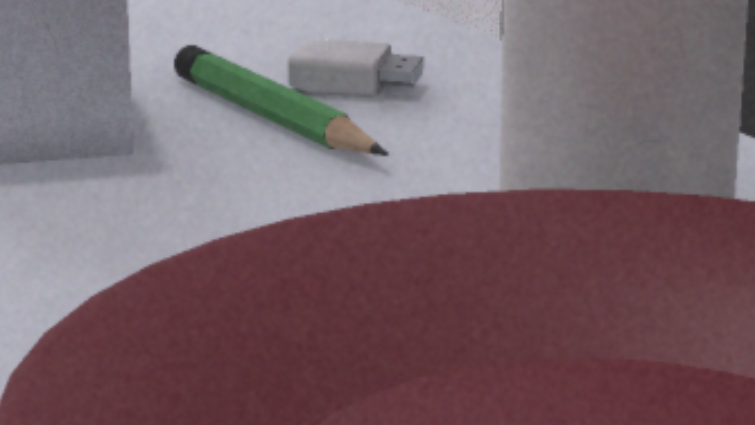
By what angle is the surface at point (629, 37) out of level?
90 deg
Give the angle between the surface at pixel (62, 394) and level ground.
25 deg
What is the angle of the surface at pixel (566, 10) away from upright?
0 deg
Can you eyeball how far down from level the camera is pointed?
21 deg
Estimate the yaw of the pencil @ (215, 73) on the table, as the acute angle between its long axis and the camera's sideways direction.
55 deg
